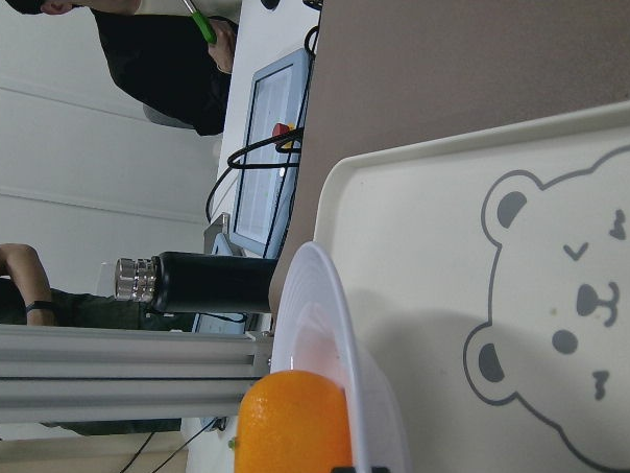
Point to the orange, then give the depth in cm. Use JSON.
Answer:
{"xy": [293, 427], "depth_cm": 17.9}

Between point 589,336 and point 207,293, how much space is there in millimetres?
456

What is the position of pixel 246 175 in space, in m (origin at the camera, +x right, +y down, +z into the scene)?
(-0.116, -0.103, 0.819)

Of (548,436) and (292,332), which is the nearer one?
(548,436)

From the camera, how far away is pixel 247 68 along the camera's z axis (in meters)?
0.982

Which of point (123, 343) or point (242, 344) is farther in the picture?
point (242, 344)

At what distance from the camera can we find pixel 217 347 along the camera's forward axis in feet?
1.298

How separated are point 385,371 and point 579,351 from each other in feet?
0.410

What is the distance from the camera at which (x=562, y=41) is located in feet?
0.684

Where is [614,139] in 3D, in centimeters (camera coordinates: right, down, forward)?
(11.2, -3.6, 17.8)

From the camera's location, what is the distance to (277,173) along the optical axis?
2.259 ft

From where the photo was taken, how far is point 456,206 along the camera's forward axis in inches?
9.85

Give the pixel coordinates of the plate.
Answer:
(322, 296)

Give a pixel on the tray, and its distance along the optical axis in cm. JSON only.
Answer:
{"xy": [454, 244], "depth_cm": 24.8}

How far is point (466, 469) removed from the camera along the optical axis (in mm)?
221

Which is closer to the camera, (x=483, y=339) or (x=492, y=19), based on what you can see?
(x=483, y=339)

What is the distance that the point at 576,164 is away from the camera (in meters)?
0.192

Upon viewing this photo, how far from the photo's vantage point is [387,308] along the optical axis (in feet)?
0.958

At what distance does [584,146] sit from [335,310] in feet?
0.387
